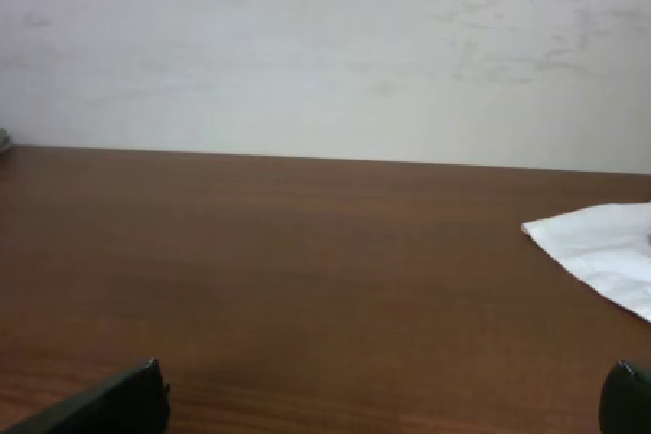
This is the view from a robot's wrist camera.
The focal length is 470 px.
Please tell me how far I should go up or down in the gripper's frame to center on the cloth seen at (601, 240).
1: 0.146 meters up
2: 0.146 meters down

2

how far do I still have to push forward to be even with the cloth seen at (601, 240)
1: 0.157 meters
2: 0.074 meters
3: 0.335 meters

3

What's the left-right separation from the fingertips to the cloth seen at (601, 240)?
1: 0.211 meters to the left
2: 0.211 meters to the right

2

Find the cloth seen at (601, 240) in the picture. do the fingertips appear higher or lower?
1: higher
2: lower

2

